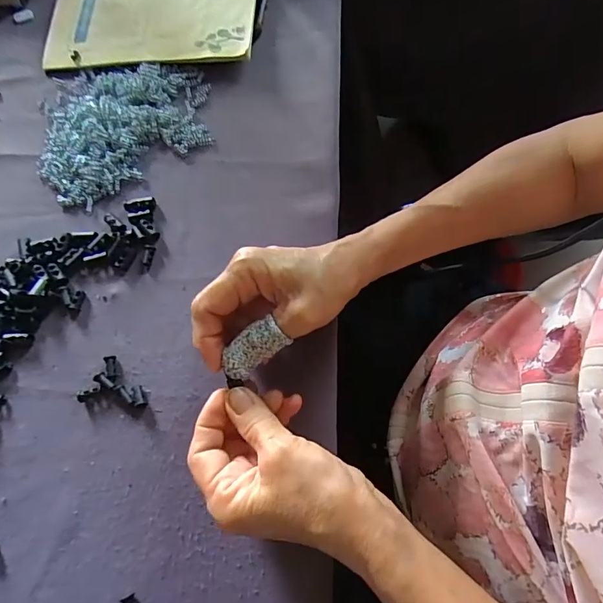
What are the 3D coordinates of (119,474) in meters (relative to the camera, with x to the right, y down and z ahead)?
(-0.117, 0.115, 0.305)

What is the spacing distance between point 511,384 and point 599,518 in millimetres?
96

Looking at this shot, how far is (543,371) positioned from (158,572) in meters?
0.263

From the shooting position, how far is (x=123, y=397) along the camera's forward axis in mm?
323

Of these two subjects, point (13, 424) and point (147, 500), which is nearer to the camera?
point (147, 500)

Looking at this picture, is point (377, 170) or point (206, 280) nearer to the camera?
point (206, 280)

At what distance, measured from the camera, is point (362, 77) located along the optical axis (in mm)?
587

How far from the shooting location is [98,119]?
41.1 cm

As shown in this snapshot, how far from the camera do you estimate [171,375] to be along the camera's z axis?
326mm

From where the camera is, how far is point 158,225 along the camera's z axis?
0.374 meters

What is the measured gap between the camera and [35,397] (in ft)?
1.096

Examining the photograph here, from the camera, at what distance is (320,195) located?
1.216 ft

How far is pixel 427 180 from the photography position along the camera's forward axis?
76.9 centimetres

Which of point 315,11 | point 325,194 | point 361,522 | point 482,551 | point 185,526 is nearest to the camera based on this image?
point 361,522

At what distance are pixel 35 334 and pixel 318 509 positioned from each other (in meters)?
0.259

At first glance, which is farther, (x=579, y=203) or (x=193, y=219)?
(x=193, y=219)

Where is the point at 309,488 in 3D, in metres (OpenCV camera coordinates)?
(0.007, 0.095, 0.218)

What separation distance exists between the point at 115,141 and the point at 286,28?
215mm

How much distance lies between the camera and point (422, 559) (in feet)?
0.704

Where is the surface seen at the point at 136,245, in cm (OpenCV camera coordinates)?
(-12.7, -4.5, 36.5)

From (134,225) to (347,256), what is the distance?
0.196m

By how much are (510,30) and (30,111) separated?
1.824 ft

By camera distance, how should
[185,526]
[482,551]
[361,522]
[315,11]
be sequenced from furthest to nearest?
[315,11] > [185,526] > [482,551] > [361,522]
